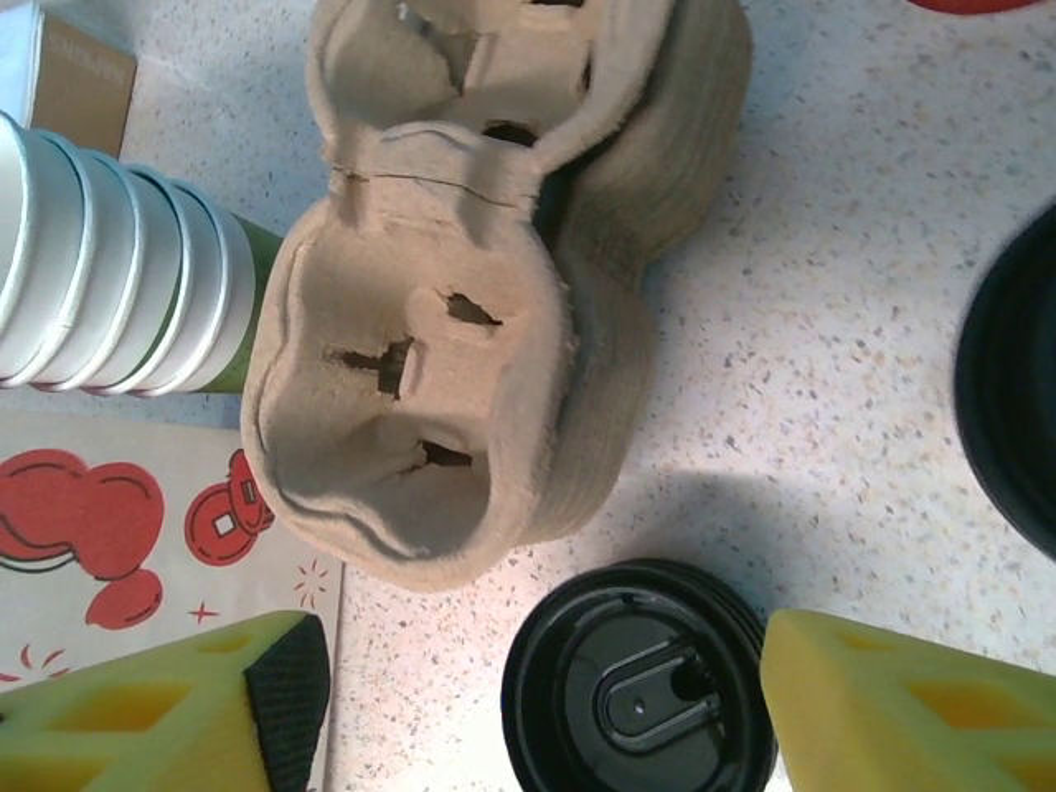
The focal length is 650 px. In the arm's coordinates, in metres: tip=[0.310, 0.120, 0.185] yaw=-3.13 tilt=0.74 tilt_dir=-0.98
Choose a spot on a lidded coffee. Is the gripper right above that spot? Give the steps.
Lidded coffee: at (636, 702)
Where the gripper would land: (744, 545)
Offset right in the image ≈ -0.032 m
Offset up in the image ≈ -0.050 m
Image right, in the arm's axes = (cos(yaw), sin(yaw)) = (cos(-3.13), sin(-3.13)) = (-1.000, -0.012)
Image up, in the arm's axes = (-sin(yaw), cos(yaw)) = (0.012, -1.000)
Move = offset right * image right + offset up * image up = -0.032 * (-1.000, -0.012) + (-0.050) * (0.012, -1.000) = (0.031, 0.050) m
Target = tip + move = (0.310, 0.120) + (0.031, 0.050) = (0.341, 0.170) m
Length of the move = sqrt(0.031^2 + 0.050^2) = 0.059 m
Lined up (within 0.02 m)? 0.059 >= 0.02, so no
